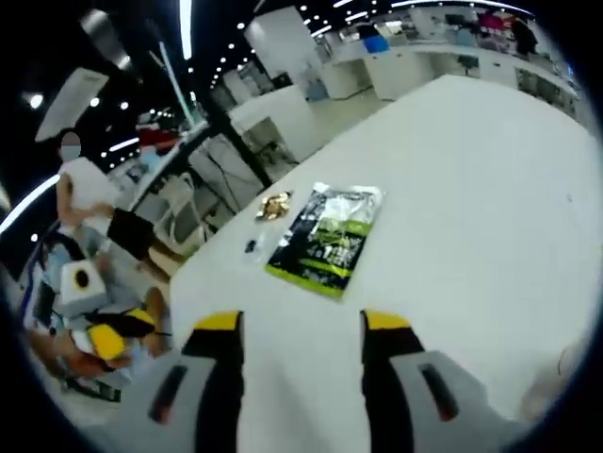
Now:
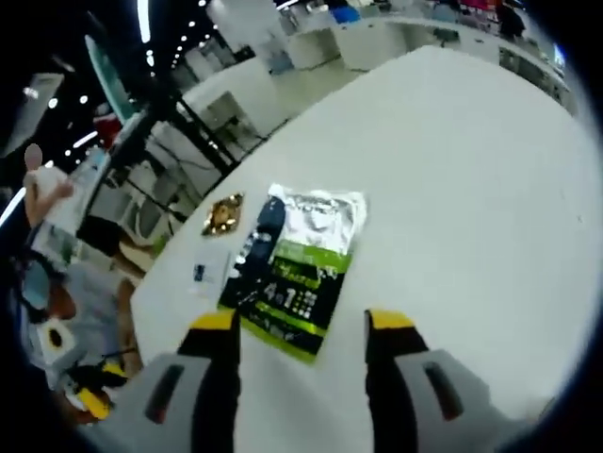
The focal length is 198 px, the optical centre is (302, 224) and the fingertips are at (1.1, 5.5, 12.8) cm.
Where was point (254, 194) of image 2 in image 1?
[301, 192]
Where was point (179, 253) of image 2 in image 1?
[230, 236]
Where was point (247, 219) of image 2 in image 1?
[294, 208]
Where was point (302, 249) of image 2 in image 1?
[338, 222]
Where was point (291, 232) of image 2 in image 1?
[330, 213]
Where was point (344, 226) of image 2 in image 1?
[369, 208]
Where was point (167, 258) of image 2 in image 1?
[217, 240]
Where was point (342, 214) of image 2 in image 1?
[367, 201]
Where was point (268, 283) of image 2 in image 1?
[310, 245]
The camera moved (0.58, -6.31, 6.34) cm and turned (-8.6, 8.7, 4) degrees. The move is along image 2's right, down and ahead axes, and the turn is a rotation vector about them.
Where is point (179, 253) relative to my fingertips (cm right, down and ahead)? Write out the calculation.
In image 1: (230, 236)
Lens distortion: too large to triangulate
Depth ≈ 25.5 cm
Right of the camera ≈ -18.6 cm
Down from the camera ≈ 4.3 cm
Offset = (right, down, depth) - fingertips = (-18.6, 4.3, 25.5) - (1.1, 5.5, 12.8) = (-19.7, -1.2, 12.7) cm
If I closed now, would that point be between the fingertips? no
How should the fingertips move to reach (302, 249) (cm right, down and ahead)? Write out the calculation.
In image 1: (338, 222)
Lens distortion: small
Without the rotation = (338, 222) rotated by (8.6, -8.7, -4) degrees = (307, 191)
Parallax in y = 191 - 249 = -58 px
Pixels from centre = 191 - 224 = -33 px
Depth = (focal length · move down - pixels from centre · move ahead) / parallax = (198 · (-6.31) - (-33) · 6.34) / (-58) = (-1249.38 - (-209.22)) / (-58) = -1040.16 / (-58) = 17.9 cm
Right of the camera = (x - centre x) · depth / focal length = (302 - 302) · 17.9 / 198 = 0.0 cm
Down from the camera = (y - centre y) · depth / focal length = (249 - 224) · 17.9 / 198 = 2.3 cm
Offset = (right, down, depth) - fingertips = (0.0, 2.3, 17.9) - (1.1, 5.5, 12.8) = (-1.1, -3.2, 5.1) cm
If I closed now, would that point be between the fingertips? no
